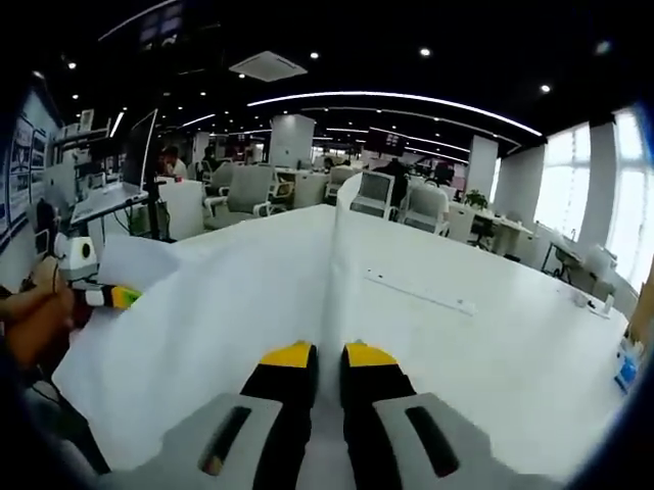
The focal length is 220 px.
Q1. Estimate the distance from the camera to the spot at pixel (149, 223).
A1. 61 cm

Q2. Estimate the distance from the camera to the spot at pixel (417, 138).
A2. 534 cm

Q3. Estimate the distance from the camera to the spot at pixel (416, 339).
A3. 30 cm

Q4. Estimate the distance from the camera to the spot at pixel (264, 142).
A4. 576 cm

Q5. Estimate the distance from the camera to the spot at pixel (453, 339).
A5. 30 cm

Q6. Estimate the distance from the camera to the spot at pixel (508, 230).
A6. 240 cm

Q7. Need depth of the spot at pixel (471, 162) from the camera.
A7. 422 cm

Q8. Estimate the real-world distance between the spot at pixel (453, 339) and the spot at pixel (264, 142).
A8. 675 cm

